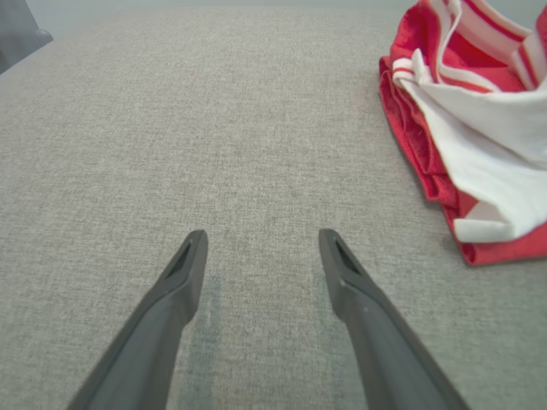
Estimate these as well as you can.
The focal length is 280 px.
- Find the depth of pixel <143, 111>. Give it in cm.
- I'd estimate 18.8 centimetres.
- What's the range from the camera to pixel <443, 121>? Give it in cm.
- 13.9 centimetres, roughly.
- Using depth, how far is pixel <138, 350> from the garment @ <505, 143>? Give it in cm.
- Best guess: 16.4 centimetres.
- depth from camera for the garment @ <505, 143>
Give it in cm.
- The garment @ <505, 143> sits about 12.8 centimetres away.
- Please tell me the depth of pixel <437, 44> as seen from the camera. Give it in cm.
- The depth is 15.1 centimetres.
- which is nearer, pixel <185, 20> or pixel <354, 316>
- Pixel <354, 316>, it seems.
